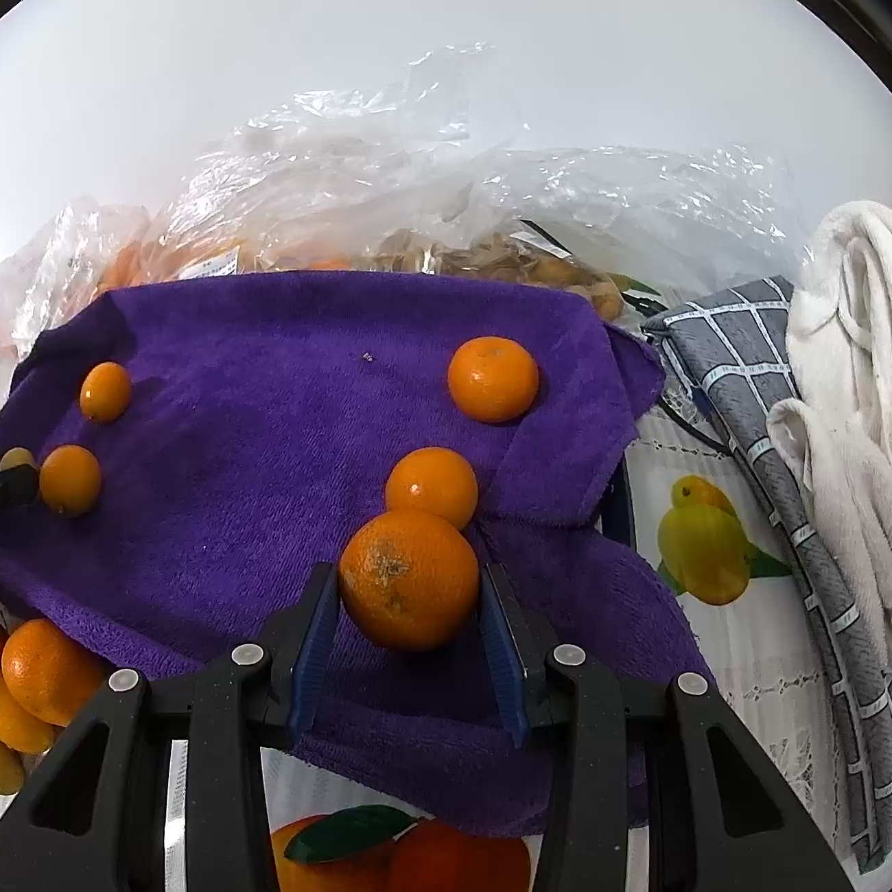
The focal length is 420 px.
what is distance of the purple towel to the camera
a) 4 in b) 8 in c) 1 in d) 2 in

b

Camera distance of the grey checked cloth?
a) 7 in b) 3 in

a

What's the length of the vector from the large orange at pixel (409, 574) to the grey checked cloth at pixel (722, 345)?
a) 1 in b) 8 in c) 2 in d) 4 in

b

